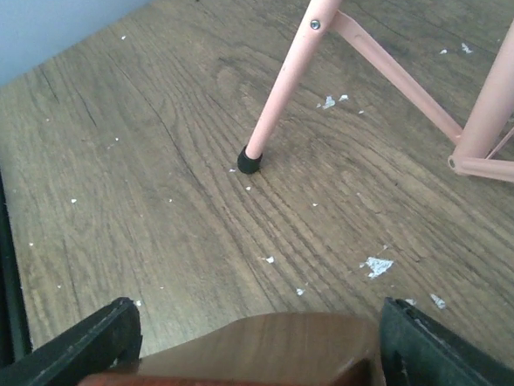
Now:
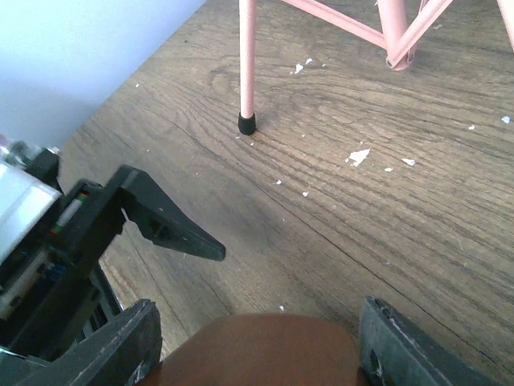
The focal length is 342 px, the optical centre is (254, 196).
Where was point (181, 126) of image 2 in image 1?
[165, 121]
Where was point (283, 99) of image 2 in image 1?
[300, 140]
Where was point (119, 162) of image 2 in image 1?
[78, 141]
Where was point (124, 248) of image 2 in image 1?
[56, 270]
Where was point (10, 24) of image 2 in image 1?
out of view
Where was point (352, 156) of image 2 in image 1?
[369, 262]
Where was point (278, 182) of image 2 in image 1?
[270, 259]
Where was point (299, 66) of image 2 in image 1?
[330, 101]
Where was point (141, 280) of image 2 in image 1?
[68, 328]
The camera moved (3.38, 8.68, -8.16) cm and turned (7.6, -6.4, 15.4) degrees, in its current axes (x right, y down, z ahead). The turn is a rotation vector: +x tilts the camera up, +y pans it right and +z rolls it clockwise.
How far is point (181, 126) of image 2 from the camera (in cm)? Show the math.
Same point in image 1: (165, 121)
Lens distortion: small
Corrected for the turn = (165, 121) rotated by (-7.6, 6.4, -15.4) degrees = (195, 188)
Shift in y = 188 - 126 = 62 px
Pixels from centre = 188 - 196 = -8 px
Depth = (focal length * move down - pixels from centre * move ahead) / shift = (342 * 8.68 - (-8) * (-8.16)) / 62 = (2968.56 - 65.28) / 62 = 2903.28 / 62 = 46.8 cm
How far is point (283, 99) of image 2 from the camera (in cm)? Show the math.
Same point in image 1: (300, 140)
Lens distortion: small
Corrected for the turn = (300, 140) rotated by (-7.6, 6.4, -15.4) degrees = (328, 169)
Shift in y = 169 - 99 = 70 px
Pixels from centre = 169 - 196 = -27 px
Depth = (focal length * move down - pixels from centre * move ahead) / shift = (342 * 8.68 - (-27) * (-8.16)) / 70 = (2968.56 - 220.32) / 70 = 2748.24 / 70 = 39.3 cm
